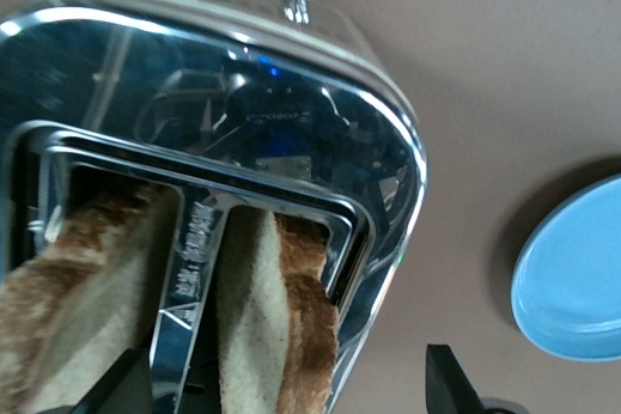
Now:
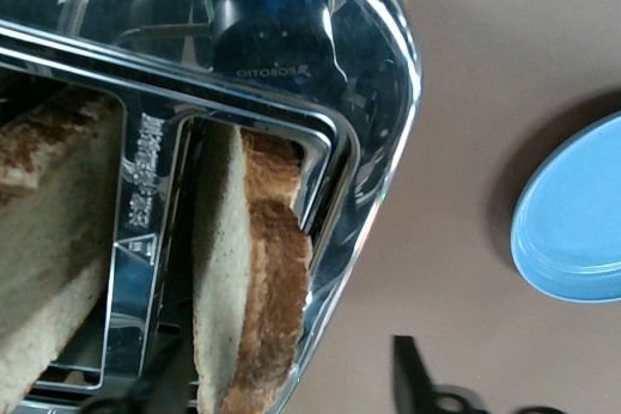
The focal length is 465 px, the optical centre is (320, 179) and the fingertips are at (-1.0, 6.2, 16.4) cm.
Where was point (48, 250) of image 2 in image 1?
[111, 319]
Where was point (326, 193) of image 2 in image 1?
[345, 265]
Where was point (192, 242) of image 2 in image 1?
[216, 305]
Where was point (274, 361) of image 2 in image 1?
out of view
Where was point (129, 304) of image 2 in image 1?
[168, 366]
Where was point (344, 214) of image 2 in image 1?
[362, 286]
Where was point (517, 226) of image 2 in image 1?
[517, 286]
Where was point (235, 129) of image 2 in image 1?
[268, 212]
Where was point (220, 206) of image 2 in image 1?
[249, 275]
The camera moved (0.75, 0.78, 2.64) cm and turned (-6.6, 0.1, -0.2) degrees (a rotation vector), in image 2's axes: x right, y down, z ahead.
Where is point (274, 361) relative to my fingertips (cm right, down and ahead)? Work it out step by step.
In image 1: out of view, so can't triangulate
Depth ≈ 12.2 cm
Right of the camera = (x - centre x) · depth / focal length = (274 - 320) · 12.2 / 465 = -1.2 cm
Down from the camera = (y - centre y) · depth / focal length = (361 - 179) · 12.2 / 465 = 4.8 cm
From the fingertips = (right, down, depth) - fingertips = (-1.2, 4.8, 12.2) - (-1.0, 6.2, 16.4) = (-0.2, -1.4, -4.2) cm
Between the fingers? no
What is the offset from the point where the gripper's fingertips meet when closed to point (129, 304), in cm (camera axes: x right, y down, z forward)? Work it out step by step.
In image 1: (168, 366)
Lens distortion: small
With the camera's turn undone = (168, 366) rotated by (6.6, -0.1, 0.2) degrees = (172, 306)
Shift in x = 172 - 129 = 43 px
Pixels from centre = 172 - 320 = -148 px
Depth = (focal length · move right - pixels from centre · move ahead) / shift = (465 · 0.75 - (-148) · 2.64) / 43 = (348.75 - (-390.72)) / 43 = 739.47 / 43 = 17.2 cm
Right of the camera = (x - centre x) · depth / focal length = (129 - 320) · 17.2 / 465 = -7.1 cm
Down from the camera = (y - centre y) · depth / focal length = (304 - 179) · 17.2 / 465 = 4.6 cm
From the fingertips = (right, down, depth) - fingertips = (-7.1, 4.6, 17.2) - (-1.0, 6.2, 16.4) = (-6.1, -1.6, 0.8) cm
Between the fingers? no
